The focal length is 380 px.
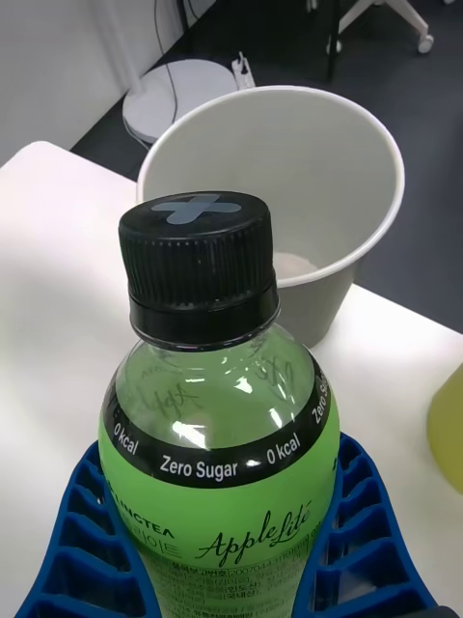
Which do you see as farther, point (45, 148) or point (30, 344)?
point (45, 148)

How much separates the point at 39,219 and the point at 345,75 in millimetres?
1752

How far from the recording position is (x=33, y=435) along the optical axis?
1.525 ft

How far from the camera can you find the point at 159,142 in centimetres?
32.5

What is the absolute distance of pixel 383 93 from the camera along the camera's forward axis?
1703mm

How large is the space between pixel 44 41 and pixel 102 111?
0.400 meters

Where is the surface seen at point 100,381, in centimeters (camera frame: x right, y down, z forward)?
(-16.3, 9.0, 48.4)

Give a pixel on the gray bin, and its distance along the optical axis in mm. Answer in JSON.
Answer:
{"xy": [289, 194], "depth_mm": 438}

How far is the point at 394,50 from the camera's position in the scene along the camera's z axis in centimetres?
183.3

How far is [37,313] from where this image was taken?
0.543 metres

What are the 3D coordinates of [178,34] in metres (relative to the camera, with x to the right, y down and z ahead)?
(-0.265, -1.485, 2.007)

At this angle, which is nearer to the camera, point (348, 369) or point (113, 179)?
point (348, 369)

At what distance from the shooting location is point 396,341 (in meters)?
0.455

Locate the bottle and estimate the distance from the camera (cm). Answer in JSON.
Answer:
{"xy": [222, 454], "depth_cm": 8.9}

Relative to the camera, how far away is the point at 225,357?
0.094 m

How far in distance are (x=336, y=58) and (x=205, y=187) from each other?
1929 millimetres

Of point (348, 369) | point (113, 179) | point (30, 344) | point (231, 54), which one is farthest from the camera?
point (231, 54)

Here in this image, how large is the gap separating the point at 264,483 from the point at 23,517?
1.486 ft

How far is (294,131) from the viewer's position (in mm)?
370
